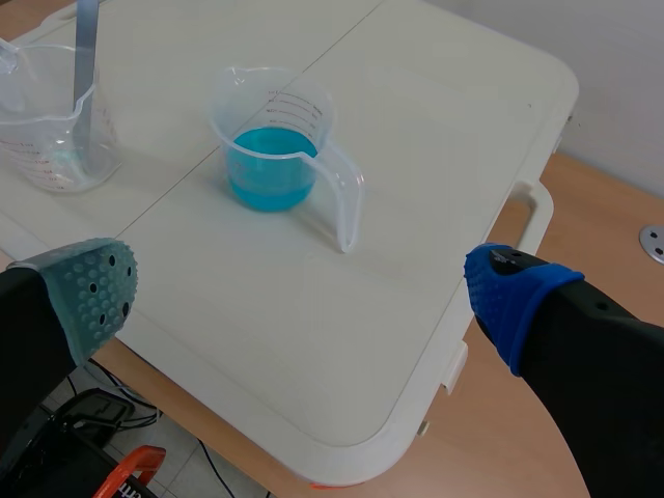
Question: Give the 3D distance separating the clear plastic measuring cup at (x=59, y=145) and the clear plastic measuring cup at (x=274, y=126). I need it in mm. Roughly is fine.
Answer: 164 mm

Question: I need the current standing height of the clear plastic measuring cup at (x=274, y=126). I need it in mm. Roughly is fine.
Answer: 81 mm

